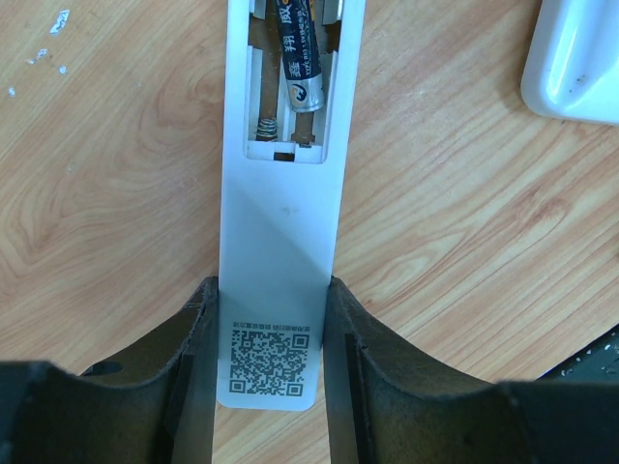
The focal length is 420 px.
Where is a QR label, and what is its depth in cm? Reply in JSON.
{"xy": [269, 353], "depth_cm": 13.6}
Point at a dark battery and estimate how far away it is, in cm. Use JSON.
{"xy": [303, 31], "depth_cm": 10.5}
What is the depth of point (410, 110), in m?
0.14
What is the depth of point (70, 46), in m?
0.13
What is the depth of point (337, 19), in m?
0.11
